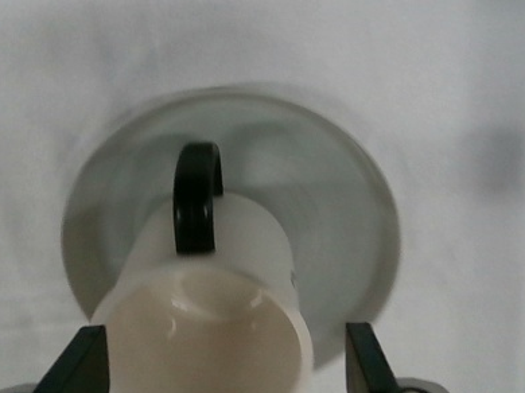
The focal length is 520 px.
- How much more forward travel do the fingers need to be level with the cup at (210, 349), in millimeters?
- I'd say 97 mm.
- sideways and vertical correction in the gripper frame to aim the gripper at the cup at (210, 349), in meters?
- The gripper should go 0.014 m to the left and 0.052 m down.
